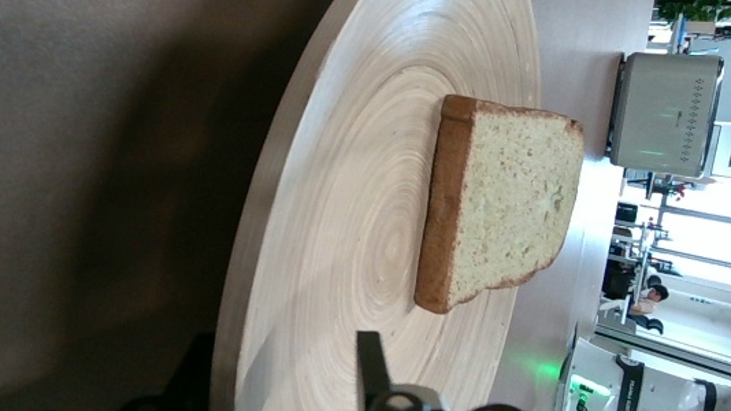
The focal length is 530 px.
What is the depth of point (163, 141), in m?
0.148
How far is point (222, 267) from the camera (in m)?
0.177
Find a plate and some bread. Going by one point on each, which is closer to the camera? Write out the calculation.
Plate: pixel (347, 182), depth ≈ 20.6 cm
Bread: pixel (504, 196), depth ≈ 30.3 cm
Compare the depths: 20.6 < 30.3
Closer: plate
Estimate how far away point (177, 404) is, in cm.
12.4
